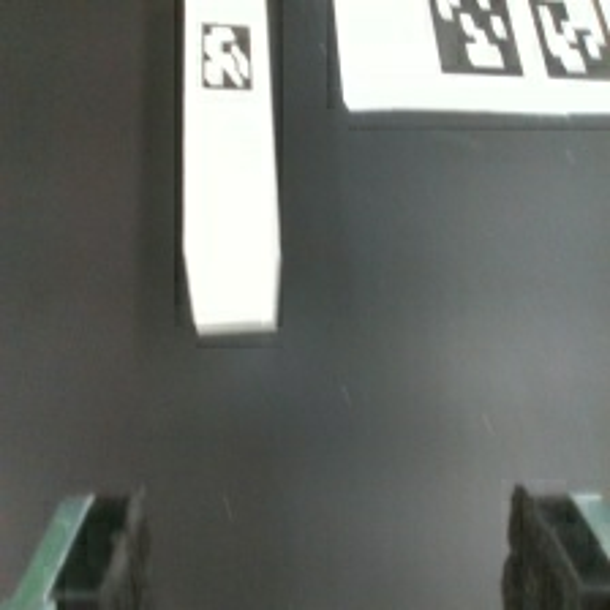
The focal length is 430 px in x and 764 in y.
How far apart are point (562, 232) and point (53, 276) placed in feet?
0.73

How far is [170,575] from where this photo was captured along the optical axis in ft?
0.47

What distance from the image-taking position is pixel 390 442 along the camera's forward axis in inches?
6.58

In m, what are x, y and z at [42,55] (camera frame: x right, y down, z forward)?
(-0.120, -0.062, 0.194)

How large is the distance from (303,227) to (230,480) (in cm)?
6.9

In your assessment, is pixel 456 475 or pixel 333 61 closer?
pixel 456 475

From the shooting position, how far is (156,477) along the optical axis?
0.15m

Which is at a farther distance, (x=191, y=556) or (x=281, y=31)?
(x=281, y=31)

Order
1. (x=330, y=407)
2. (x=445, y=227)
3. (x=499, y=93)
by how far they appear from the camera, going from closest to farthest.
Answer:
(x=330, y=407) → (x=445, y=227) → (x=499, y=93)

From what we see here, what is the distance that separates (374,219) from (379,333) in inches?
1.26

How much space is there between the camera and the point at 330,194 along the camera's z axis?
19.4 cm

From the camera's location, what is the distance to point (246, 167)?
0.15 m

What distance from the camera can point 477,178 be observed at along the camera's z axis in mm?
207

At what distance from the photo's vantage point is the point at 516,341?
0.19 meters

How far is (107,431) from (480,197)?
0.558 ft

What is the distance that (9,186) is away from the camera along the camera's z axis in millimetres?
176

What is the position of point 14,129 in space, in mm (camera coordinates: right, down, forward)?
(-125, -41, 183)

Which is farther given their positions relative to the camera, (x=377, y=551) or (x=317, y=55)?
(x=317, y=55)

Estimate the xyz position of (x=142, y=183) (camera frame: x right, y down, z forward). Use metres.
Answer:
(-0.071, -0.028, 0.184)

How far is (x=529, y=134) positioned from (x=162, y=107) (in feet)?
0.59

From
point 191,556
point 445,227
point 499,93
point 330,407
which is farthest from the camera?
point 499,93

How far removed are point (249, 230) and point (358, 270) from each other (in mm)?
57

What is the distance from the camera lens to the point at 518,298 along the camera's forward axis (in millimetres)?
192
